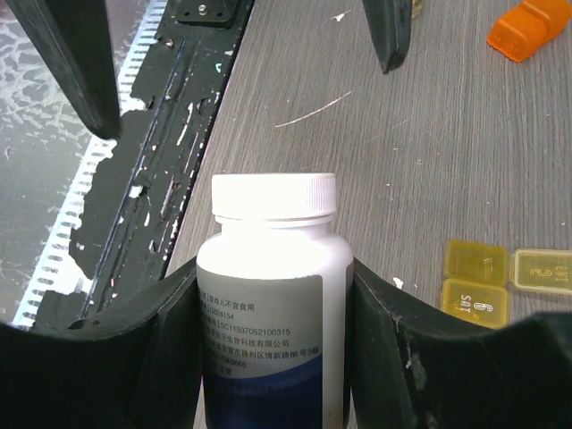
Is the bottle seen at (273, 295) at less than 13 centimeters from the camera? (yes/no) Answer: Yes
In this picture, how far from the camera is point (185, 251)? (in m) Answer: 0.31 meters
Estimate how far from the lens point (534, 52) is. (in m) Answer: 0.31 meters
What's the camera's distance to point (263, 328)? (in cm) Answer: 9 centimeters
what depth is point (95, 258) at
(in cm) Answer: 32 centimeters
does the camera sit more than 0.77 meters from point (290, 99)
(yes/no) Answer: No
